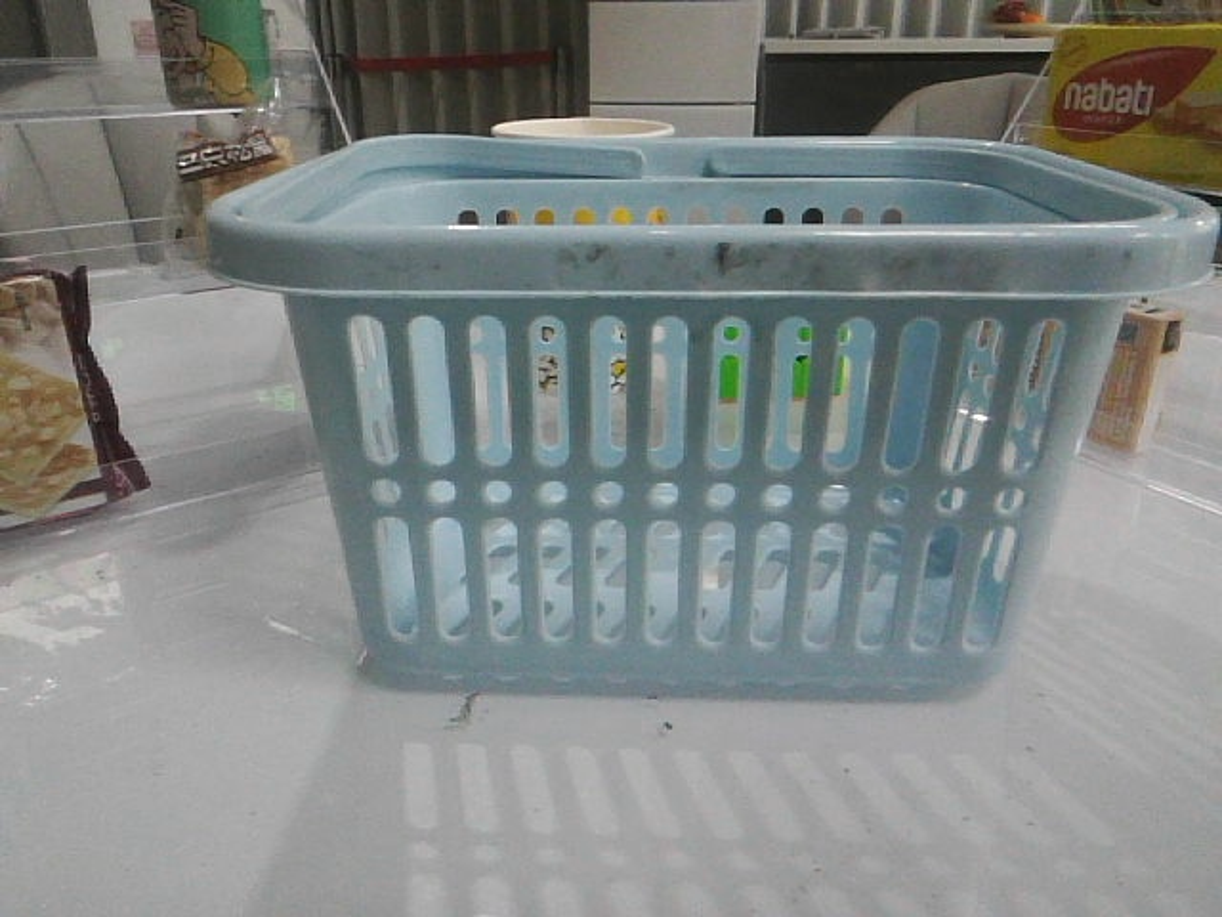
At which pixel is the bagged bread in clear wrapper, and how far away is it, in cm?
(210, 165), 54.4 cm
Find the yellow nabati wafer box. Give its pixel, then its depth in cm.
(1144, 100), 58.7 cm
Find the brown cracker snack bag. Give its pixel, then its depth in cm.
(63, 442), 47.1 cm
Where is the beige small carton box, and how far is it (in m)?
(1154, 331), 0.522 m
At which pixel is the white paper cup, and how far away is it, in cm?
(594, 127), 67.8 cm
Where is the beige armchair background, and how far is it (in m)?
(995, 107), 1.630 m
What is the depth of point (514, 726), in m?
0.347
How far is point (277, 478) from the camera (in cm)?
53.3
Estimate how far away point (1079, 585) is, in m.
0.430
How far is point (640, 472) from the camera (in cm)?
31.4
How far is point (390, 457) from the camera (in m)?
0.316
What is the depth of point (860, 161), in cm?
45.9
